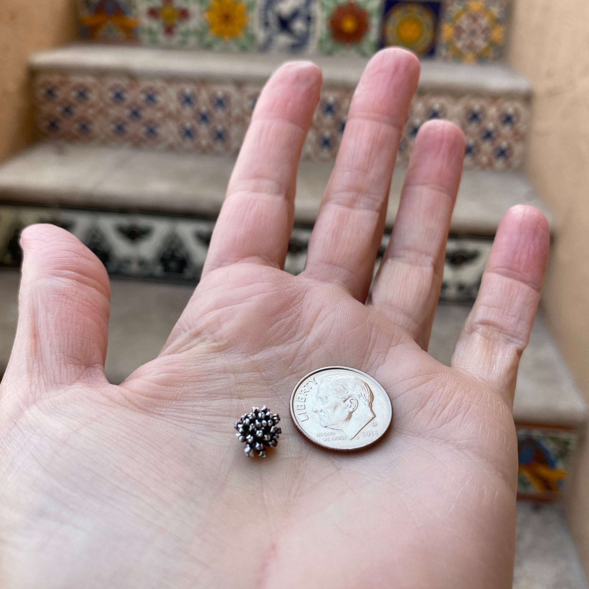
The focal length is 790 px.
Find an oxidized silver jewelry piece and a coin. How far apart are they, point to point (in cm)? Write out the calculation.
Oxidized silver jewelry piece: pixel (258, 430), depth ≈ 13.2 cm
Coin: pixel (341, 407), depth ≈ 14.1 cm
Offset in the image plane ≈ 1.5 cm
Depth offset = 14.1 − 13.2 = 0.9 cm
Total distance = √(offset in the image plane² + depth offset²) = √(1.5² + 0.9²) = 1.7 cm
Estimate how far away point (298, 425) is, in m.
0.14
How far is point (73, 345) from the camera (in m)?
0.14
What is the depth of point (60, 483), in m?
0.12
